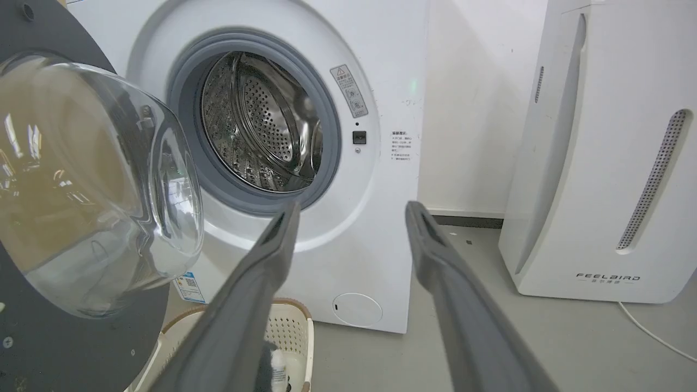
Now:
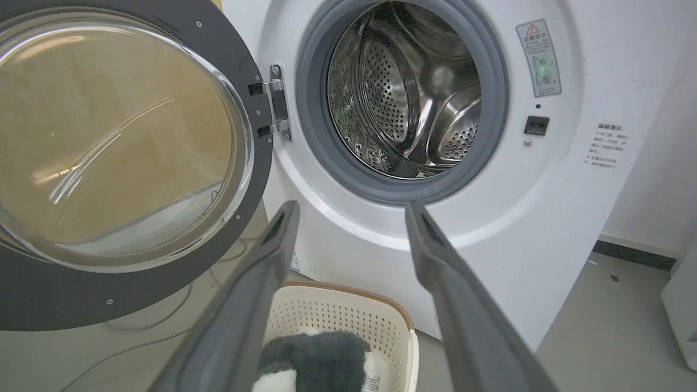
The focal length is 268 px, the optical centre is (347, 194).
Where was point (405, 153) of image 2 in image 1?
[295, 171]
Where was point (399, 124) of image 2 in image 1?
[285, 146]
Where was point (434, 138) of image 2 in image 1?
[316, 154]
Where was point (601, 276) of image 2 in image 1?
[460, 243]
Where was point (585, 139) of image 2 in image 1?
[387, 143]
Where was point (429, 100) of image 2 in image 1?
[305, 123]
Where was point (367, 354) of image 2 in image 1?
[272, 352]
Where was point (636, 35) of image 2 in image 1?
[397, 73]
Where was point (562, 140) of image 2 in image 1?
[377, 145]
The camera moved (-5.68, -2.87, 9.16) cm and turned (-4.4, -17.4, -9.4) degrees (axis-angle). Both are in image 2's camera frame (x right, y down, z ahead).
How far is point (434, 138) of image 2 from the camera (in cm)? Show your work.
In image 1: (316, 154)
Lens distortion: small
Corrected for the turn = (316, 154) rotated by (4.4, 17.4, 9.4) degrees = (407, 134)
Shift in x = 407 - 434 = -27 px
Pixels from centre = 407 - 347 = 60 px
Depth = (focal length * move right - pixels from centre * move ahead) / shift = (268 * (-5.68) - 60 * 9.16) / (-27) = (-1522.24 - 549.6) / (-27) = -2071.84 / (-27) = 76.7 cm
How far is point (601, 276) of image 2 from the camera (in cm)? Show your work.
In image 1: (460, 243)
Lens distortion: too large to triangulate
Depth: about 69.5 cm
